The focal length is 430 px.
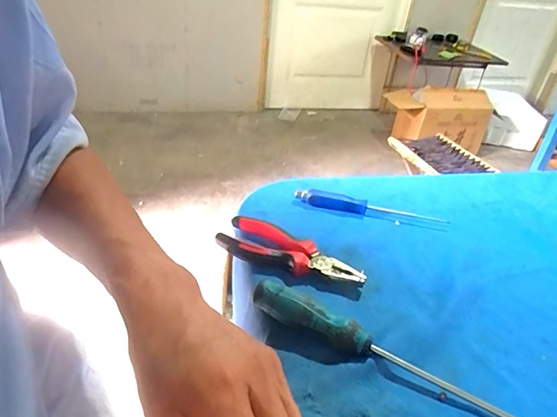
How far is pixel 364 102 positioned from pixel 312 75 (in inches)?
13.50

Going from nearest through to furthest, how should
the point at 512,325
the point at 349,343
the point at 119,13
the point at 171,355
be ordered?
the point at 171,355, the point at 349,343, the point at 512,325, the point at 119,13

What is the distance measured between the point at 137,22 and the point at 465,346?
2.15m

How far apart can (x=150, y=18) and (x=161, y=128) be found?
0.52 metres

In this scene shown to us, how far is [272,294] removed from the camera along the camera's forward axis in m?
0.37

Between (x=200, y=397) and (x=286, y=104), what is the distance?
2372 millimetres

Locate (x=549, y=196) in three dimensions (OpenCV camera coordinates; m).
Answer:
(0.393, -0.017, 0.618)

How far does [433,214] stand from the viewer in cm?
54.2

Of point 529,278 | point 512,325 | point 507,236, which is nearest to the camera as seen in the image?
point 512,325

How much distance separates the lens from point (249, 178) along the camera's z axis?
5.979 ft

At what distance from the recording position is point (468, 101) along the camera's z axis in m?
2.02

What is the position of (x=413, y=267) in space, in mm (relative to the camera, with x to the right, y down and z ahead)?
(147, 64, 464)

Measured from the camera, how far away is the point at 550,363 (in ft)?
1.22

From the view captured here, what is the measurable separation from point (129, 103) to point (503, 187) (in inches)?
78.73

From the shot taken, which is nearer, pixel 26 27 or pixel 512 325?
pixel 26 27

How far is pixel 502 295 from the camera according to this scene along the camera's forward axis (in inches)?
17.36

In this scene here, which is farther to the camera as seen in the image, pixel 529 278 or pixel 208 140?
pixel 208 140

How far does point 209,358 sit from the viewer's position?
22.1cm

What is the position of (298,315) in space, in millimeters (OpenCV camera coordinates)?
(17, 91, 363)

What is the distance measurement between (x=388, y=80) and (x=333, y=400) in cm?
228.0

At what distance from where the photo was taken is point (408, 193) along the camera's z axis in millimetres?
605

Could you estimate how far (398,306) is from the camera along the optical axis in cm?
41.0

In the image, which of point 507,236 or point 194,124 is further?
point 194,124
